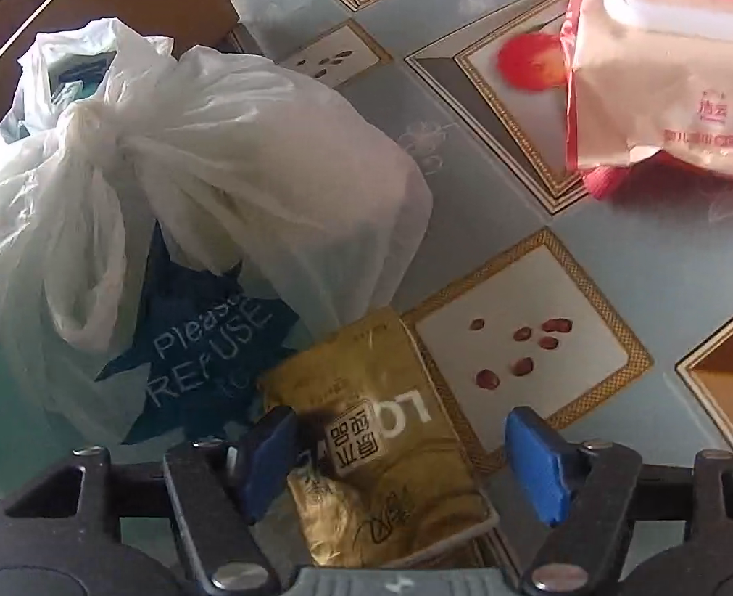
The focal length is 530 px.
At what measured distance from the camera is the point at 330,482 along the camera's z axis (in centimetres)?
14.8

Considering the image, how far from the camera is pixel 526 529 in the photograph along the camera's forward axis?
149 millimetres

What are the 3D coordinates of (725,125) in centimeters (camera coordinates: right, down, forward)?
(12.0, -5.8, 14.7)

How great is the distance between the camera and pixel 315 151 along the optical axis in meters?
0.191

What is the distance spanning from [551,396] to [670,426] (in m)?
0.040

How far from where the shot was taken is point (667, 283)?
166mm

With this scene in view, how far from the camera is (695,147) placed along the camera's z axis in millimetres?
156

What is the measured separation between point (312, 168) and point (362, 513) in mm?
116

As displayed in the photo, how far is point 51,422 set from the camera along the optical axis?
0.157 metres

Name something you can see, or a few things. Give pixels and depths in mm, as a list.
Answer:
- wipes pack [690,59]: 147 mm
- gold pouch [386,451]: 147 mm

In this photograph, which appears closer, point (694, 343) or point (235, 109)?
point (694, 343)

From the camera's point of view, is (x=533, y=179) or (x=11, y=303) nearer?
(x=11, y=303)

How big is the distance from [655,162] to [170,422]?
20.2cm

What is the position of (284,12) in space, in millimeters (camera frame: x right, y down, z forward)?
(-63, -211, 362)

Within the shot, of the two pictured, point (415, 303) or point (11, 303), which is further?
point (415, 303)

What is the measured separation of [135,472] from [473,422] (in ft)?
0.381

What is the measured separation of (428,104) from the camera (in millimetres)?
252

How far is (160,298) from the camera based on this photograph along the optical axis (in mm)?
172
